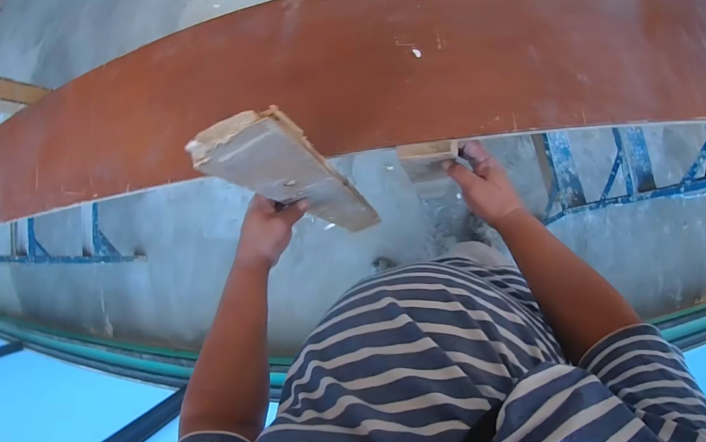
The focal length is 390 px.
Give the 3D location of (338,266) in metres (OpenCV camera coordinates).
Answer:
(-0.051, 0.158, 1.359)

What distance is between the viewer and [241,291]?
456 mm

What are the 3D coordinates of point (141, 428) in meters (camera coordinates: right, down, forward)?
(-0.687, 0.669, 0.987)

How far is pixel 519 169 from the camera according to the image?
1276 mm

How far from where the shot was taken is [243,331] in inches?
17.52

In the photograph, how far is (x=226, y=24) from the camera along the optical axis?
20.06 inches

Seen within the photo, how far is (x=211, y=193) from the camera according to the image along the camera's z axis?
4.701 ft

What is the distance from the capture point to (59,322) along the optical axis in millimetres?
1630

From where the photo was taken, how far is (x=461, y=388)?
0.260 meters

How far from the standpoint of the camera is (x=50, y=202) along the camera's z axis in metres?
0.588

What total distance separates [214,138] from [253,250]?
214 mm

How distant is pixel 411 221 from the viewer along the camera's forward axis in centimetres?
133.3

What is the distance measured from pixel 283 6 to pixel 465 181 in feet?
1.171

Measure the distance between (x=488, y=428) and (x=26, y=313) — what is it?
248.9 centimetres

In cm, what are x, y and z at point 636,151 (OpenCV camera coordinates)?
(63.8, -15.4, 69.6)
